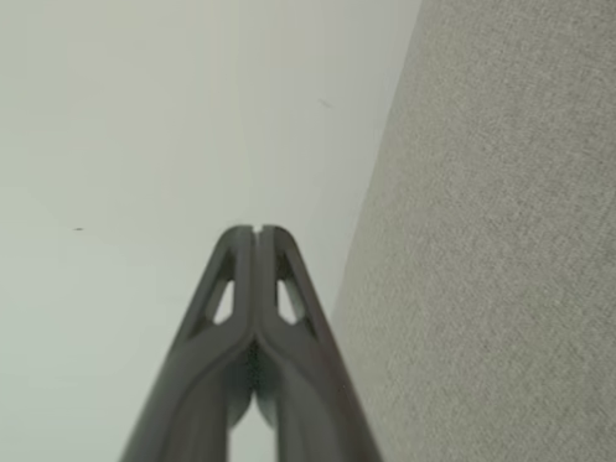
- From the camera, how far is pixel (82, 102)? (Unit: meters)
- The camera sees pixel (82, 102) at a depth of 0.467 m.
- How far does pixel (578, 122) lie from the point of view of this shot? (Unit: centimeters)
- The range from the camera to pixel (578, 122) is 21.9 cm.
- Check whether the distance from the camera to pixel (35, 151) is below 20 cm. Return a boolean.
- False
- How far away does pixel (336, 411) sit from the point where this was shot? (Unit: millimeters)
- Relative to the camera, pixel (336, 411) sits at a depth of 70 mm.
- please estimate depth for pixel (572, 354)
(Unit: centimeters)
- Pixel (572, 354) appears at a camera distance of 20.8 cm.
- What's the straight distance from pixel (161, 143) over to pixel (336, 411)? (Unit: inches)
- The distance from pixel (161, 143) to pixel (336, 411) is 17.5 in.
